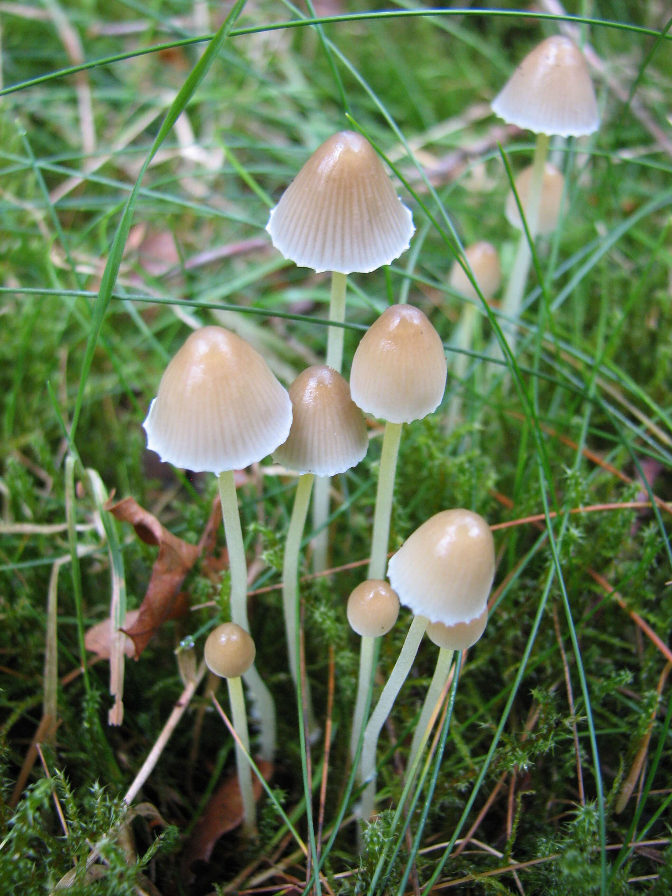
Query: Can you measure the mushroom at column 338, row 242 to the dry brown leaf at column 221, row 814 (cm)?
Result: Looks like 8.1 centimeters.
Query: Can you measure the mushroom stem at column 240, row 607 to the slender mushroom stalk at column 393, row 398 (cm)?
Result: Looks like 3.7 centimeters.
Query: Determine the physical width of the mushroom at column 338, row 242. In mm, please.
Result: Somewhere near 17 millimeters.
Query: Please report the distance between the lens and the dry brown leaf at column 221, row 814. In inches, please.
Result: It's roughly 5.4 inches from the lens.
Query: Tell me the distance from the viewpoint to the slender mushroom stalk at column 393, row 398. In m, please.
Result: The camera is 0.114 meters from the slender mushroom stalk at column 393, row 398.
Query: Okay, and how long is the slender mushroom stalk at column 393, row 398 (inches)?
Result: Around 2.1 inches long.
